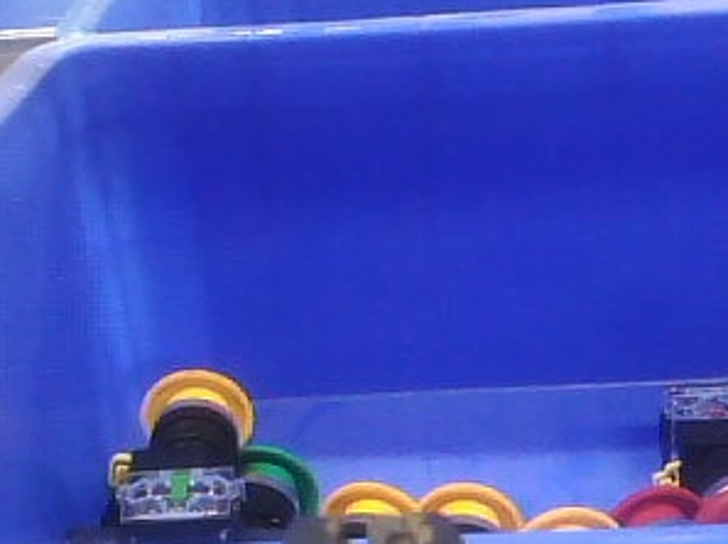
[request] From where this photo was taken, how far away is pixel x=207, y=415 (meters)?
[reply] It's about 0.404 meters away.
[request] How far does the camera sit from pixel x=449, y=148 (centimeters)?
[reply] Roughly 45.7 centimeters.
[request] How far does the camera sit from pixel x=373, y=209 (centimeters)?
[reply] Maybe 46.9 centimeters.
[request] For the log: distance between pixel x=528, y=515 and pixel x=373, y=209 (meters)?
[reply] 0.130 meters or so.
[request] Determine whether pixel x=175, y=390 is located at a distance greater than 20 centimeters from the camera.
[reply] yep
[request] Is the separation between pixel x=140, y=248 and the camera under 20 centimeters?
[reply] nope
